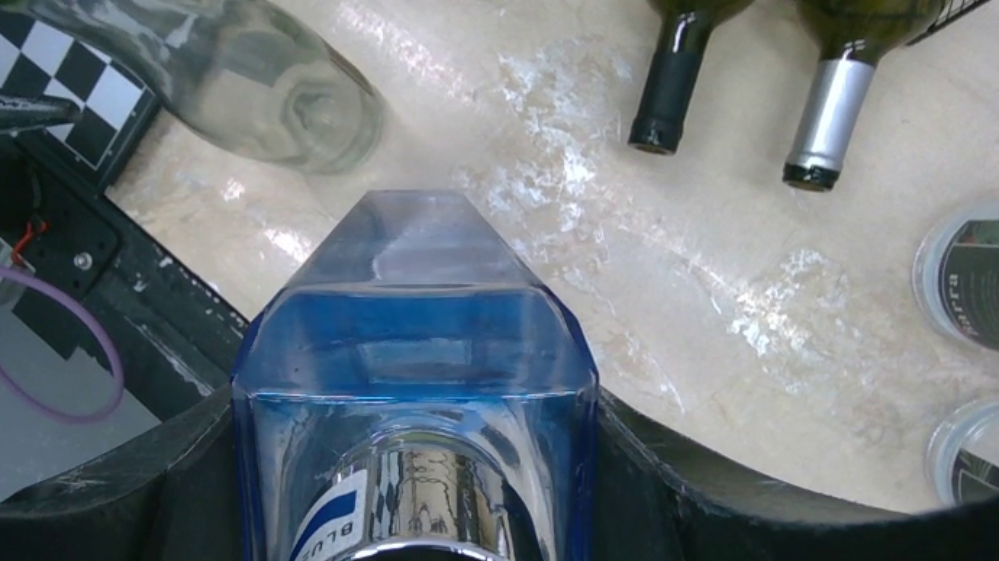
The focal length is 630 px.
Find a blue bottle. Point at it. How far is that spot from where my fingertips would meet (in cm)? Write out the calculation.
Where the fingertips would meet: pixel (415, 407), depth ≈ 14.8 cm
Blue bottle: pixel (418, 384), depth ≈ 10.4 cm
Ahead = object depth - fingertip depth = 10.4 - 14.8 = -4.4 cm
Right of the fingertips ≈ 0.1 cm
Down from the fingertips ≈ -1.1 cm
Straight-line distance = √(ahead² + right² + down²) = √((-4.4)² + 0.1² + (-1.1)²) = 4.5 cm
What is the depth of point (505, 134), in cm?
44.1
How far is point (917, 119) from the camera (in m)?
0.390
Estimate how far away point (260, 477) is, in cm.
10.0
